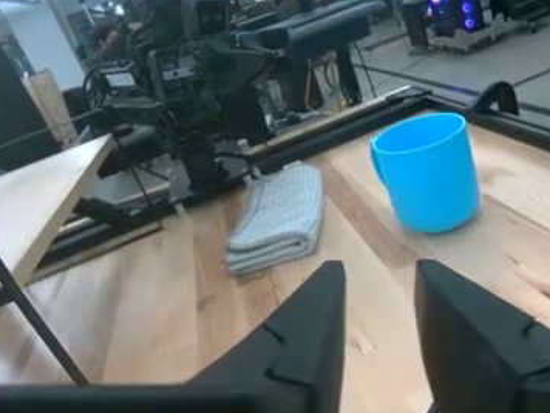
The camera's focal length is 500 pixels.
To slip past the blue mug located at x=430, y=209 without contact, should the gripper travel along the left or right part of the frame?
left
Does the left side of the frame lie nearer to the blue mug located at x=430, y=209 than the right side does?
no
